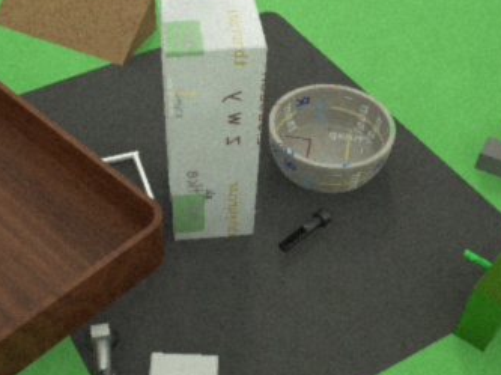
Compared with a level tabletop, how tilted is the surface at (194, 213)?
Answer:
90°
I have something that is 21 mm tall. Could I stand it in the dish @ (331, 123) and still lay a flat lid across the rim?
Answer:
Yes
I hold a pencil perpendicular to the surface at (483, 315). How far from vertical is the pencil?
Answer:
90°
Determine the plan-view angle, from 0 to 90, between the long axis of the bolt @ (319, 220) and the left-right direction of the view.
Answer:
45°
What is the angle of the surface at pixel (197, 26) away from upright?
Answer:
90°
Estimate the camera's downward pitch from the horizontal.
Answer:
46°
